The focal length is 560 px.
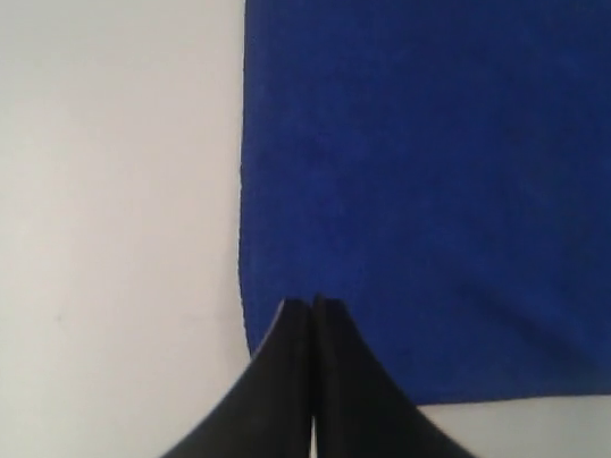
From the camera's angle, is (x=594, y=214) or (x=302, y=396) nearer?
(x=302, y=396)

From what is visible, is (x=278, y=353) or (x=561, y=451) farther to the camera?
(x=561, y=451)

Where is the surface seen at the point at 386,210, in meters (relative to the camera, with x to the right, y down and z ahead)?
(0.040, -0.009, 0.277)

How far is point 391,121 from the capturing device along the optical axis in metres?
0.28

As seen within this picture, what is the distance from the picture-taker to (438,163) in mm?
282

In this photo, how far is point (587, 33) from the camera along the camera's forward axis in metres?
0.30

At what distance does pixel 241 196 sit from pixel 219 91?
0.178 ft

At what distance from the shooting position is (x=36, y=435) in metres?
0.27

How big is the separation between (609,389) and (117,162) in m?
0.27

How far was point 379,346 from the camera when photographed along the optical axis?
10.78 inches

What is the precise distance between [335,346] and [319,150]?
0.615 ft

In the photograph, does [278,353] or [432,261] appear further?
[432,261]

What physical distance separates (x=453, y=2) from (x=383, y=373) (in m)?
0.25

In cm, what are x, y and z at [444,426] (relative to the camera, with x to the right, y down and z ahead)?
(7.1, 10.1, 29.8)

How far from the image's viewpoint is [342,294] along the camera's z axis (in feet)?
0.89

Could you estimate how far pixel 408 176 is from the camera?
280 millimetres

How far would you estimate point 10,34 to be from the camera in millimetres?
260

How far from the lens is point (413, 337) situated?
0.908 feet

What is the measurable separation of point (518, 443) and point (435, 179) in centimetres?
14.6

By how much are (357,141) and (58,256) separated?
0.502 feet

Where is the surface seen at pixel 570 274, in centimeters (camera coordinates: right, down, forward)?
(13.5, 2.3, 29.1)
